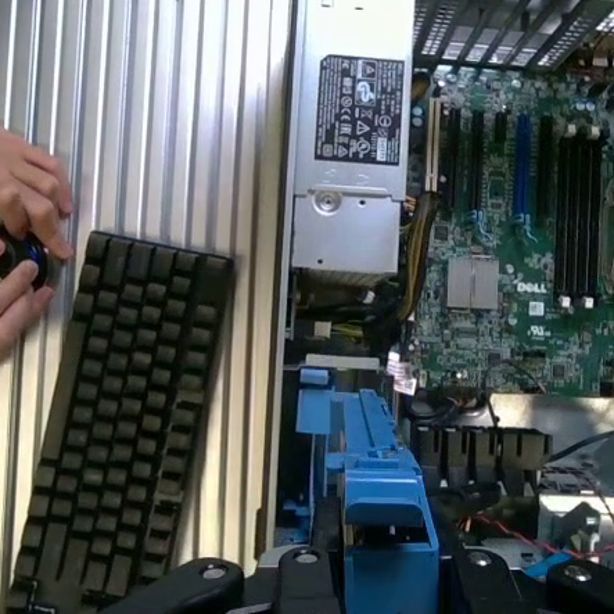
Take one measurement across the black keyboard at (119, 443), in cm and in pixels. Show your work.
Actual size ~ 12.0 cm
Edges: (47, 428), (191, 459)
Apparent size = sqrt((191 - 47)**2 + (459 - 428)**2) = 147 px
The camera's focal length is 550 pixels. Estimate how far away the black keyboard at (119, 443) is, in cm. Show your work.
Depth = focal length * actual size / apparent size = 550 * 12.0 / 147 = 44.9 cm
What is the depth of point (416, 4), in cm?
39.5
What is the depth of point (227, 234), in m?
0.488
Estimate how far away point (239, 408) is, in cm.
48.3
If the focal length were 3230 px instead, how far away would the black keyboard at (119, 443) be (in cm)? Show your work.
Depth = focal length * actual size / apparent size = 3230 * 12.0 / 147 = 263.7 cm
